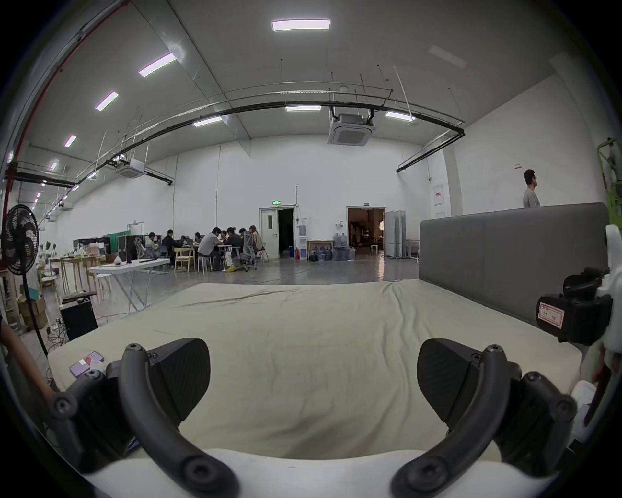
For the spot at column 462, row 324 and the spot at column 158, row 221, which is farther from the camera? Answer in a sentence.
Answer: Seen from the camera, of the spot at column 462, row 324 and the spot at column 158, row 221 the further one is the spot at column 158, row 221.
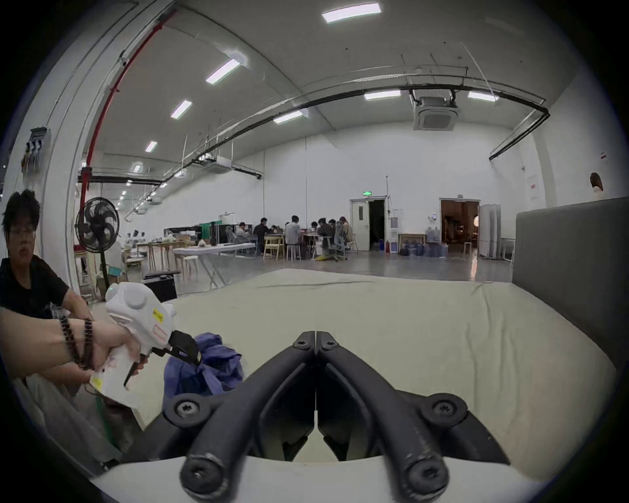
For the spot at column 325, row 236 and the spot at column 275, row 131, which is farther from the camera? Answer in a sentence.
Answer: Seen from the camera, of the spot at column 325, row 236 and the spot at column 275, row 131 the further one is the spot at column 275, row 131.
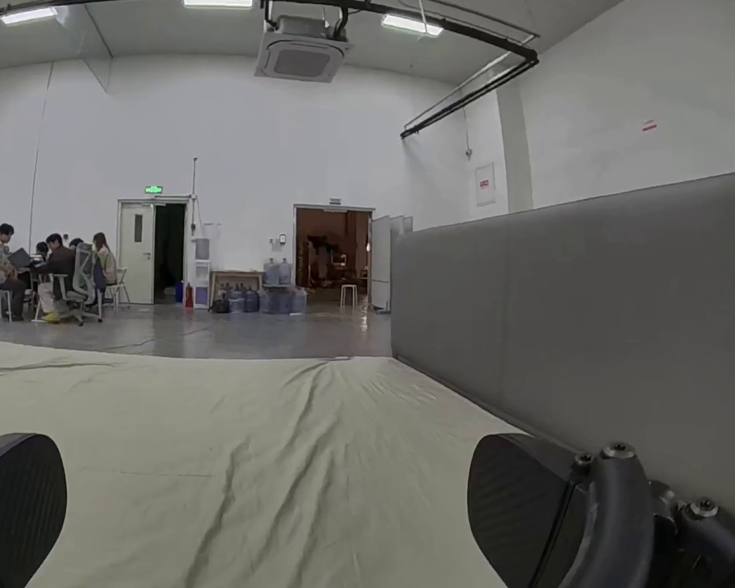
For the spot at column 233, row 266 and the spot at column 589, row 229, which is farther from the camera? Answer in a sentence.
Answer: Seen from the camera, of the spot at column 233, row 266 and the spot at column 589, row 229 the further one is the spot at column 233, row 266.
